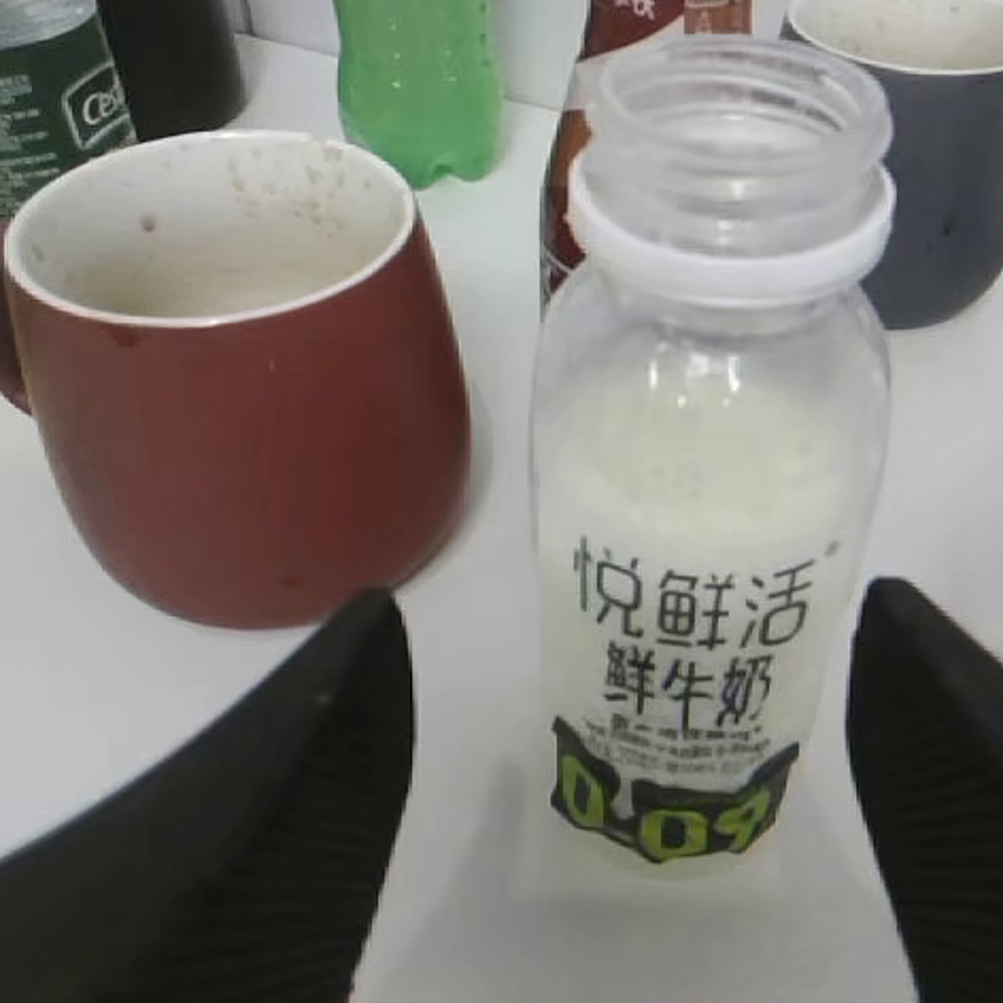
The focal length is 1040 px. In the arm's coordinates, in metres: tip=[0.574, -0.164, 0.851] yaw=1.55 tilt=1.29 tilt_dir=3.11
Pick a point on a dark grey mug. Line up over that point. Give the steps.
Dark grey mug: at (957, 56)
Going straight down, the gripper lands at: (614, 993)
Error right in the image ≈ 0.107 m
Error up in the image ≈ 0.257 m
Image right, in the arm's axes = (cos(yaw), sin(yaw)) = (cos(1.55), sin(1.55)) = (0.021, 1.000)
Image up, in the arm's axes = (-sin(yaw), cos(yaw)) = (-1.000, 0.021)
Move = error right × image right + error up × image up = 0.107 × (0.021, 1.000) + 0.257 × (-1.000, 0.021) = (-0.255, 0.112) m
Goal = tip + move = (0.574, -0.164) + (-0.255, 0.112) = (0.319, -0.052) m
Distance to move = √((-0.255)² + 0.112²) = 0.279 m
Already lined up (within 0.02 m)? 0.279 ≥ 0.02, so no
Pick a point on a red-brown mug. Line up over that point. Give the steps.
Red-brown mug: at (253, 247)
Going straight down, the gripper lands at: (614, 993)
Error right in the image ≈ -0.088 m
Error up in the image ≈ 0.151 m
Image right, in the arm's axes = (cos(yaw), sin(yaw)) = (cos(1.55), sin(1.55)) = (0.021, 1.000)
Image up, in the arm's axes = (-sin(yaw), cos(yaw)) = (-1.000, 0.021)
Move = error right × image right + error up × image up = -0.088 × (0.021, 1.000) + 0.151 × (-1.000, 0.021) = (-0.153, -0.085) m
Goal = tip + move = (0.574, -0.164) + (-0.153, -0.085) = (0.421, -0.249) m
Distance to move = √((-0.153)² + (-0.085)²) = 0.175 m
Already lined up (within 0.02 m)? 0.175 ≥ 0.02, so no
